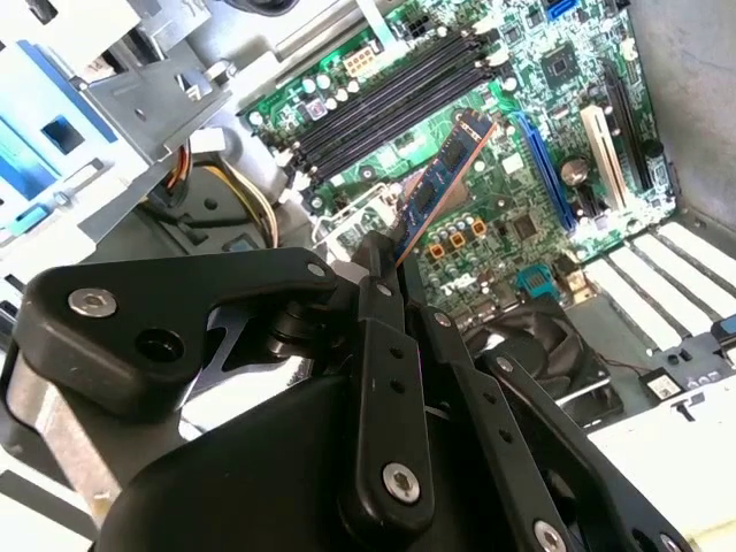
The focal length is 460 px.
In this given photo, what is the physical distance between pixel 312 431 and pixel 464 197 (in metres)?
0.294

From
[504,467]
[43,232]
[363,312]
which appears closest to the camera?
[504,467]

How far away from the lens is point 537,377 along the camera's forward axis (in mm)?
287

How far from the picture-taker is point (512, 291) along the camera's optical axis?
382mm

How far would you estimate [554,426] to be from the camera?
9.8 centimetres

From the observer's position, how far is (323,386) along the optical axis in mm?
84

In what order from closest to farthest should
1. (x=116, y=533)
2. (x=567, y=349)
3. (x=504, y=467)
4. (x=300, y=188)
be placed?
(x=116, y=533) → (x=504, y=467) → (x=567, y=349) → (x=300, y=188)

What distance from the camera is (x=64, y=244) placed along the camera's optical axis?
0.628ft

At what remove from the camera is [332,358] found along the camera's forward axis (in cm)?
10.6

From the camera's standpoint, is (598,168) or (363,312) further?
(598,168)

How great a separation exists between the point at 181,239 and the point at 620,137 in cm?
33.9

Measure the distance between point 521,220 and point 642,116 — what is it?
0.109m

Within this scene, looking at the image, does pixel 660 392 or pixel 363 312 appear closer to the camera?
pixel 363 312

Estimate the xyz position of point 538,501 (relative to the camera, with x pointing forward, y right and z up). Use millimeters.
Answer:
(71, 27, -35)

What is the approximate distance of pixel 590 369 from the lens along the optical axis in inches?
10.46

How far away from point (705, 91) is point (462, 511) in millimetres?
303

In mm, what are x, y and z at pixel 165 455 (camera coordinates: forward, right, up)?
(63, -28, -25)

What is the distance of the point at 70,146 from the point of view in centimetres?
16.5

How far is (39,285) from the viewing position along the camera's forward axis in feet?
0.229

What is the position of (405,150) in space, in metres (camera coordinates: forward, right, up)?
(0.321, 0.027, 0.088)

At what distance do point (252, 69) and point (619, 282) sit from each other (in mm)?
309

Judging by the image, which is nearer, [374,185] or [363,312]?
[363,312]

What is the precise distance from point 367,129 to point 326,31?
0.066m
